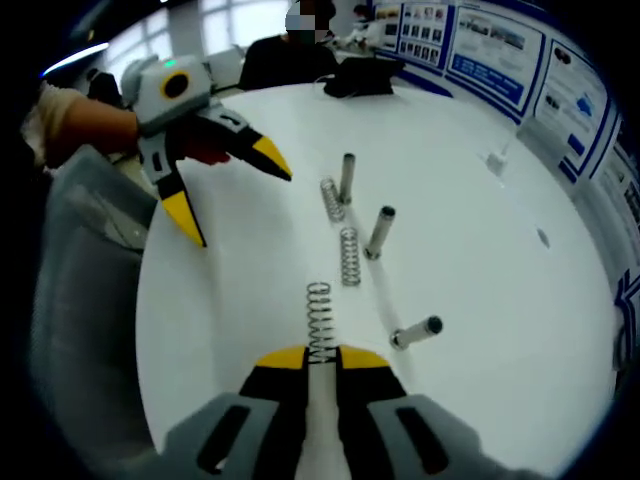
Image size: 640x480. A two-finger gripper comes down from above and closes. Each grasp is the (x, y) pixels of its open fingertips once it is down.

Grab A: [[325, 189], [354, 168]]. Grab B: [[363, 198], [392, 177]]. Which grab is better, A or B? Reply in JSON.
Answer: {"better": "A", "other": "misses"}

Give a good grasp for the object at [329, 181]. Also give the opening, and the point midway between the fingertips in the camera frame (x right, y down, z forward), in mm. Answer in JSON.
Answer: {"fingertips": [[332, 174], [357, 189]], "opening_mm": 33, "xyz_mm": [21, -66, 202]}

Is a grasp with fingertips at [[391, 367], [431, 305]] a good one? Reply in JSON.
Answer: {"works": true}

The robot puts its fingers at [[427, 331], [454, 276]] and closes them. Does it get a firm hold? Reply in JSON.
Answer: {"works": false, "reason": "finger_hits_object"}

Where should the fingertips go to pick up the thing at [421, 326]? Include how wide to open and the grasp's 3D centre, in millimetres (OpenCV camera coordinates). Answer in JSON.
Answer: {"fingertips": [[392, 368], [431, 303]], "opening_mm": 56, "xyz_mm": [62, 59, 125]}

